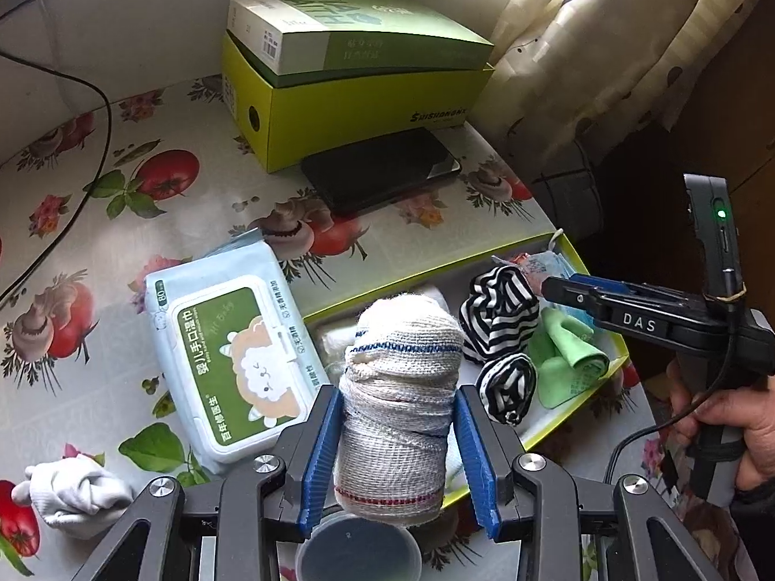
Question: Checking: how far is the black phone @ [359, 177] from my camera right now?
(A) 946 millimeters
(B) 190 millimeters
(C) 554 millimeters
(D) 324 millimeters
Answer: (D)

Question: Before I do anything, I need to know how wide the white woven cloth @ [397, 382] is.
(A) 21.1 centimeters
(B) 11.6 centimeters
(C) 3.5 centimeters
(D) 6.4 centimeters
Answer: (C)

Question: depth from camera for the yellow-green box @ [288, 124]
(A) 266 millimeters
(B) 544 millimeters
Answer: (A)

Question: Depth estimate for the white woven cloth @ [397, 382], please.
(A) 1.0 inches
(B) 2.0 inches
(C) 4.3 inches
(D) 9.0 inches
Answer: (C)

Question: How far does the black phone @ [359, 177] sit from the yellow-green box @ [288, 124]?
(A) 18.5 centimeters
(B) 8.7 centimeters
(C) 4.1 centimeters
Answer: (B)

